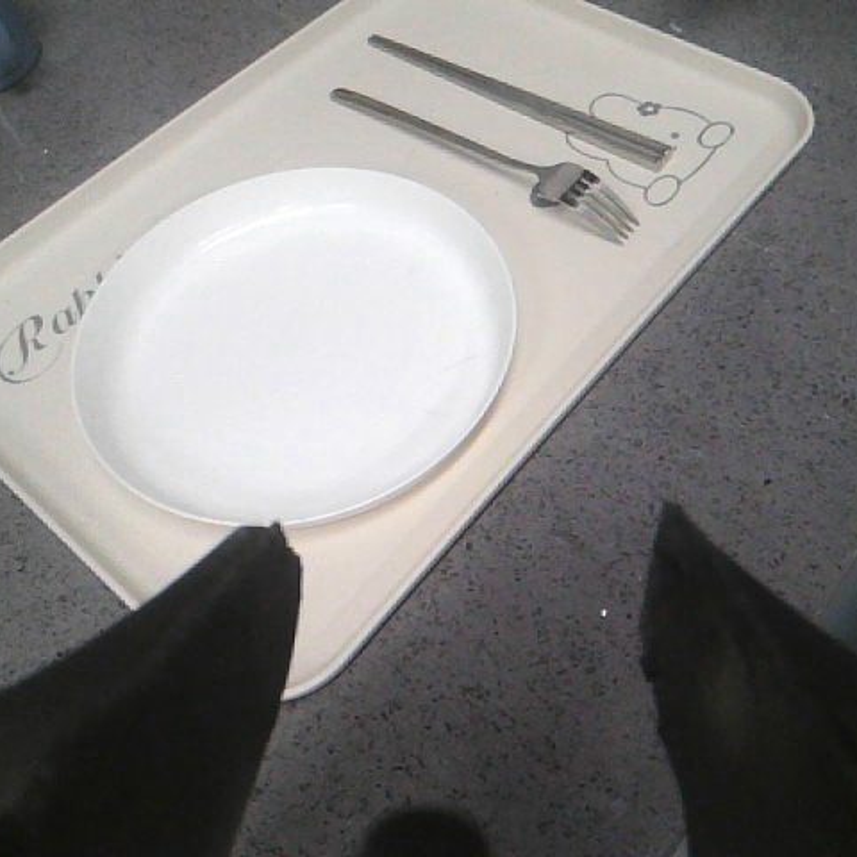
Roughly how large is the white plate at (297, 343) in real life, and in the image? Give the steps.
True size ≈ 18.1 cm
Opposite edges: (77, 346), (511, 346)
Apparent size = 511 - 77 = 434 px
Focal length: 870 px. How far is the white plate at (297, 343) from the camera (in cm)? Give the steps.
Distance = focal length · true size / apparent size = 870 · 18.1 / 434 = 36.3 cm
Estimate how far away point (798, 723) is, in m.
0.079
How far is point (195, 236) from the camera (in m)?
0.407
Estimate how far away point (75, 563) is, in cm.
33.3
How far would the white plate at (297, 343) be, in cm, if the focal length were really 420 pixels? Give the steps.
Distance = focal length · true size / apparent size = 420 · 18.1 / 434 = 17.5 cm
